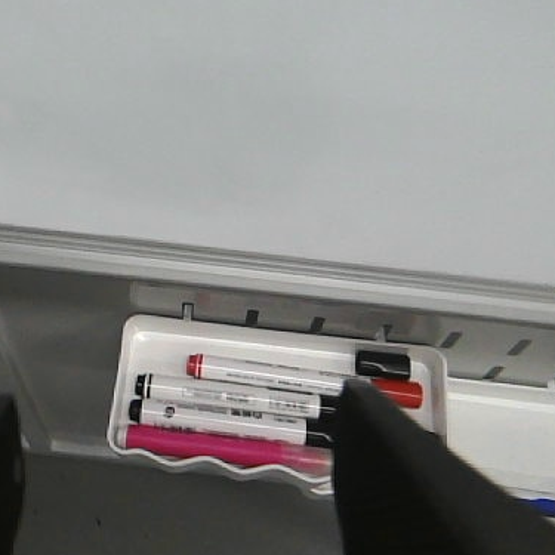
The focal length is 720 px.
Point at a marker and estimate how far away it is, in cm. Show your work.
Location: (209, 367)
Edge pixels: (186, 365), (423, 396)
Size in pixels = sqrt((423 - 186)**2 + (396 - 365)**2) = 239 px
Physical size ~ 14.3 cm
Distance from the camera = focal length * physical size / size in pixels = 720 * 14.3 / 239 = 43.1 cm
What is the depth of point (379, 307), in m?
0.322
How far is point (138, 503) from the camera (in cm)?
106.2
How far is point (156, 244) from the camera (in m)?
0.321
